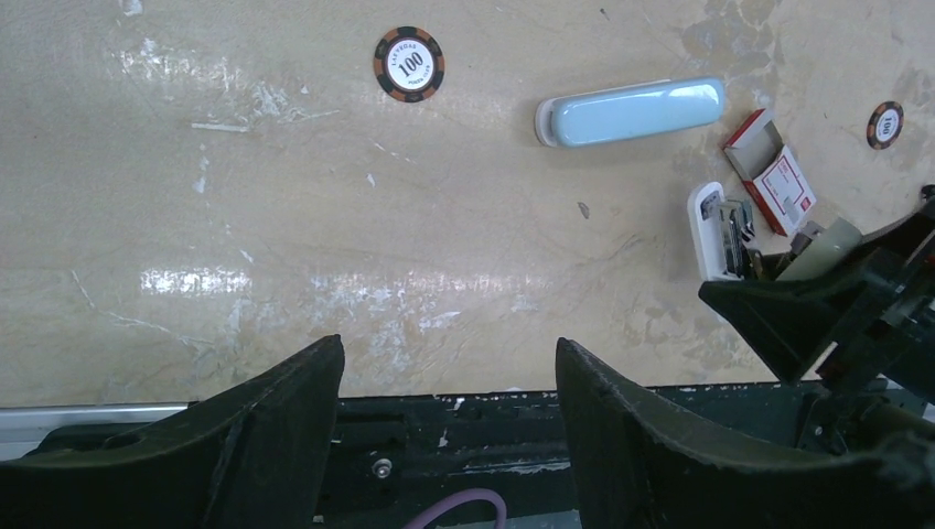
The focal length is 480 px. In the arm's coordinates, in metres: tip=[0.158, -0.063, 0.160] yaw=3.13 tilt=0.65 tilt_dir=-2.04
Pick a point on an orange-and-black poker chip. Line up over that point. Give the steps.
Orange-and-black poker chip: pixel (407, 55)
Going straight down, the gripper lands at: (378, 243)
Error right in the image ~ 0.020 m
Error up in the image ~ 0.106 m
Image right, in the arm's axes = (cos(yaw), sin(yaw)) = (cos(3.13), sin(3.13)) = (-1.000, 0.012)
Image up, in the arm's axes = (-sin(yaw), cos(yaw)) = (-0.012, -1.000)
Move = error right * image right + error up * image up = 0.020 * (-1.000, 0.012) + 0.106 * (-0.012, -1.000) = (-0.021, -0.106) m
Goal = tip + move = (0.158, -0.063) + (-0.021, -0.106) = (0.137, -0.169) m
Distance to move = sqrt((-0.021)**2 + (-0.106)**2) = 0.108 m
Already lined up (within 0.02 m)? 0.108 >= 0.02, so no
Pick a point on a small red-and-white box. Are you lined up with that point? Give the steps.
Small red-and-white box: pixel (758, 151)
Going straight down, the gripper lands at: (378, 243)
Error right in the image ~ 0.291 m
Error up in the image ~ 0.056 m
Image right, in the arm's axes = (cos(yaw), sin(yaw)) = (cos(3.13), sin(3.13)) = (-1.000, 0.012)
Image up, in the arm's axes = (-sin(yaw), cos(yaw)) = (-0.012, -1.000)
Move = error right * image right + error up * image up = 0.291 * (-1.000, 0.012) + 0.056 * (-0.012, -1.000) = (-0.292, -0.053) m
Goal = tip + move = (0.158, -0.063) + (-0.292, -0.053) = (-0.134, -0.116) m
Distance to move = sqrt((-0.292)**2 + (-0.053)**2) = 0.297 m
Lined up (within 0.02 m)? 0.297 >= 0.02, so no
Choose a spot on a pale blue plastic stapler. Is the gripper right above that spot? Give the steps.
Pale blue plastic stapler: pixel (647, 109)
Going straight down, the gripper lands at: (378, 243)
Error right in the image ~ 0.149 m
Error up in the image ~ 0.081 m
Image right, in the arm's axes = (cos(yaw), sin(yaw)) = (cos(3.13), sin(3.13)) = (-1.000, 0.012)
Image up, in the arm's axes = (-sin(yaw), cos(yaw)) = (-0.012, -1.000)
Move = error right * image right + error up * image up = 0.149 * (-1.000, 0.012) + 0.081 * (-0.012, -1.000) = (-0.150, -0.079) m
Goal = tip + move = (0.158, -0.063) + (-0.150, -0.079) = (0.008, -0.142) m
Distance to move = sqrt((-0.150)**2 + (-0.079)**2) = 0.170 m
Lined up (within 0.02 m)? 0.170 >= 0.02, so no
